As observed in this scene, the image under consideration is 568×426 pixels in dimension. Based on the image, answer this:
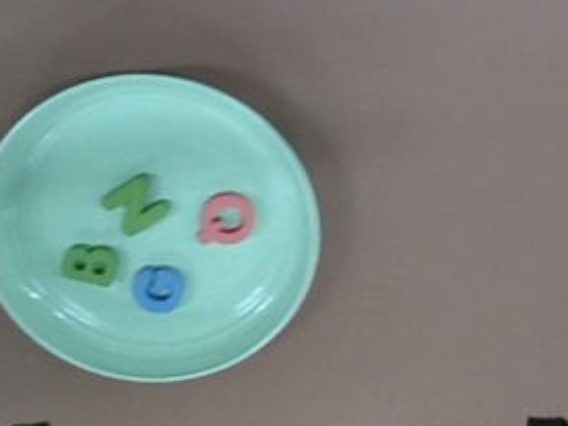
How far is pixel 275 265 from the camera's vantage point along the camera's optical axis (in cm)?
50.6

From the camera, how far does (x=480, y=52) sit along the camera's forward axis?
0.458m

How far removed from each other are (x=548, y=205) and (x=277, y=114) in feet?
0.591

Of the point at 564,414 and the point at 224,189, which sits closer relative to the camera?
the point at 224,189

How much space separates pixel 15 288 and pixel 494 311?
0.302 meters

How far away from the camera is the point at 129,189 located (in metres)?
0.487

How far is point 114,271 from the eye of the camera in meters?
0.507

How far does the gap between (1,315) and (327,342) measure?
0.210m

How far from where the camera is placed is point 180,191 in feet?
1.615

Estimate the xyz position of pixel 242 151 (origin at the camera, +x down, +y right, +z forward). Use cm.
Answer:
(-3.7, -2.4, 48.0)

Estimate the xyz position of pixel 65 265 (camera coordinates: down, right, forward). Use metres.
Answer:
(0.031, -0.133, 0.505)

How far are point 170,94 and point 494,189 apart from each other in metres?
0.206

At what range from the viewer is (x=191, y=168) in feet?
1.596

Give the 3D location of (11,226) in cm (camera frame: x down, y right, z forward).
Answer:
(0.7, -16.2, 49.2)

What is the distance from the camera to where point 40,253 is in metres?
0.506

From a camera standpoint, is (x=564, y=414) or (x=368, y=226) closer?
(x=368, y=226)

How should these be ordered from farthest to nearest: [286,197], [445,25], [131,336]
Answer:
[131,336]
[286,197]
[445,25]

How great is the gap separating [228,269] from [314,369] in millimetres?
94

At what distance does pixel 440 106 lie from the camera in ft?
1.549

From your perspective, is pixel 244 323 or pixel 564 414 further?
pixel 564 414

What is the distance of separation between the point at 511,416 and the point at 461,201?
0.168 m

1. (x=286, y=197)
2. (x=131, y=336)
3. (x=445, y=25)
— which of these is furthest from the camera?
(x=131, y=336)

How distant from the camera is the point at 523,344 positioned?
1.760ft
